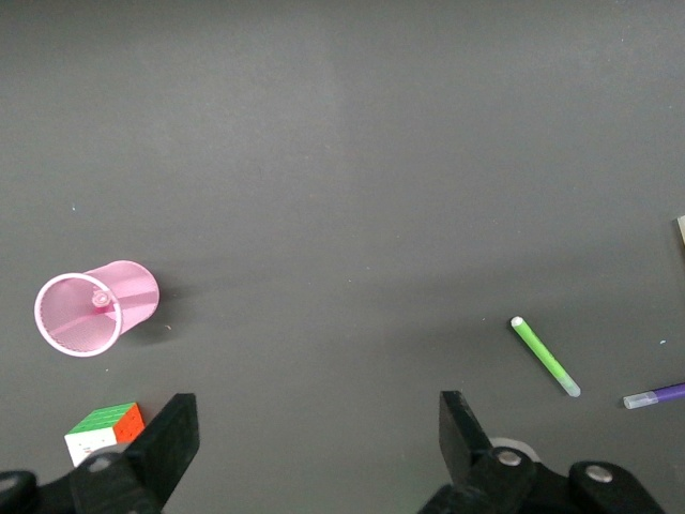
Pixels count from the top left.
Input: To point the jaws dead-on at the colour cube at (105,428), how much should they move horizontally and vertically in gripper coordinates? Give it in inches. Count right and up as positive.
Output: [-10.8, -6.4]
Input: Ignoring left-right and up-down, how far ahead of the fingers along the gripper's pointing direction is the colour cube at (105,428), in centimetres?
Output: 30.6
